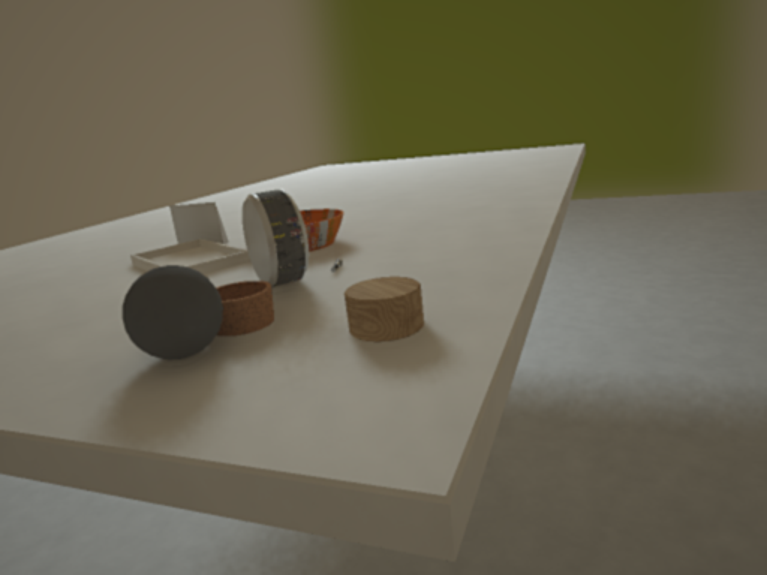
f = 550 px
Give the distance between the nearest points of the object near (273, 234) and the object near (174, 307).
3.5 inches
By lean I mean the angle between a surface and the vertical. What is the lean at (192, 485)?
0 degrees
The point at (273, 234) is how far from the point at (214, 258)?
8.2 inches
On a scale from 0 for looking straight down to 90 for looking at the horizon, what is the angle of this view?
73 degrees
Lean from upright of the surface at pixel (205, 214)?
0 degrees
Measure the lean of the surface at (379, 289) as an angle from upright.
90 degrees
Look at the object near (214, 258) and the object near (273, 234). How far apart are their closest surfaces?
2.8 inches
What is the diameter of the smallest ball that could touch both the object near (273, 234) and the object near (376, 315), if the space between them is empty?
4.1 inches
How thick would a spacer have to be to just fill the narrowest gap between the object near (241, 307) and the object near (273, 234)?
1.6 inches
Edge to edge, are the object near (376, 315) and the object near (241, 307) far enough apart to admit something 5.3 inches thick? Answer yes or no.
no
